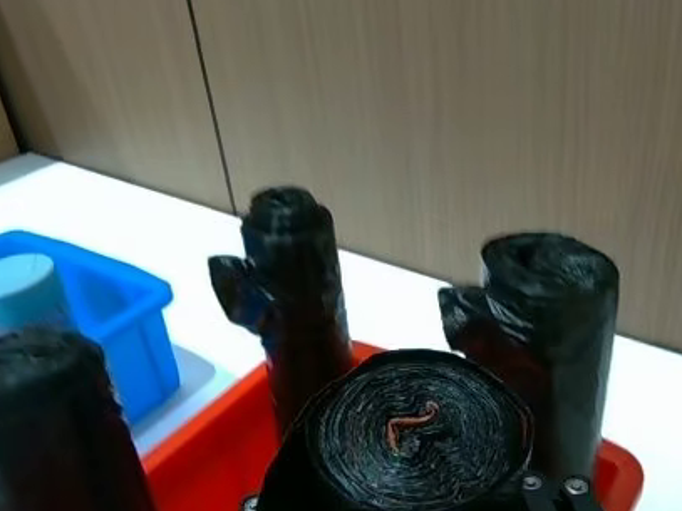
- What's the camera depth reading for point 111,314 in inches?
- Around 17.7 inches
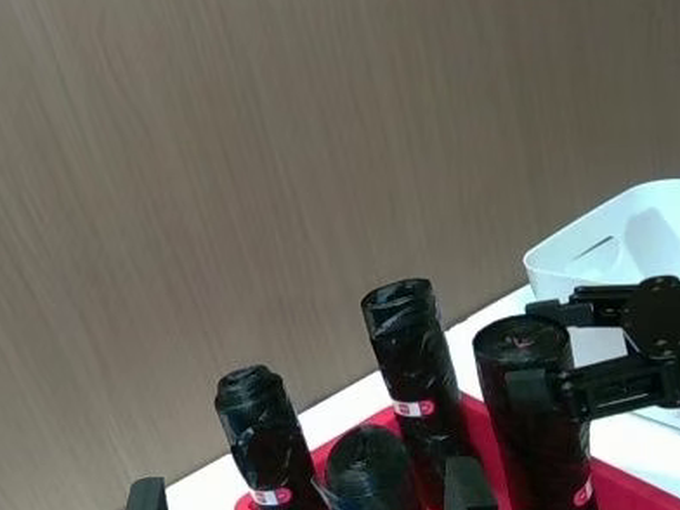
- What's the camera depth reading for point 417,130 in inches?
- Around 26.0 inches
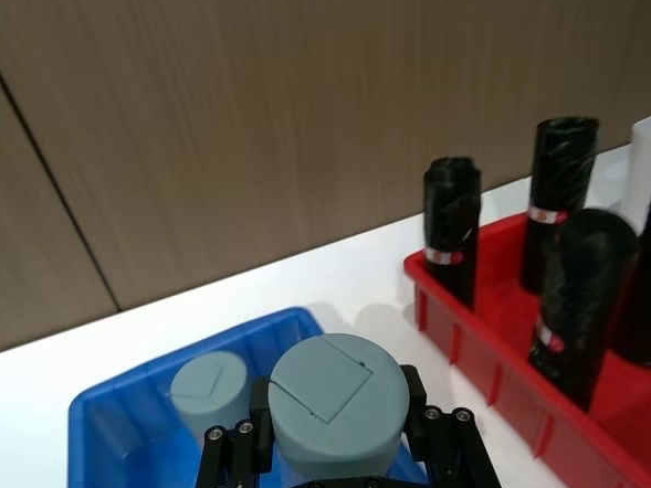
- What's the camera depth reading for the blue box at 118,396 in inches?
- Around 11.9 inches
